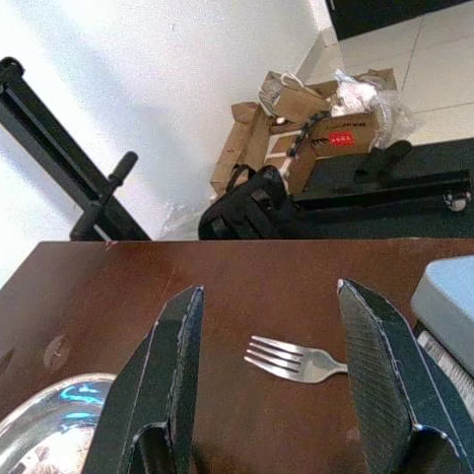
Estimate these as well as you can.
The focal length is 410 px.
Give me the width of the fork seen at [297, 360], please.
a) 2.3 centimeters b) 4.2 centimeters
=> a)
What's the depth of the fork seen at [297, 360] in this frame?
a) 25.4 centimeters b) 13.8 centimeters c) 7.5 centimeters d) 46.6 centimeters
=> a)
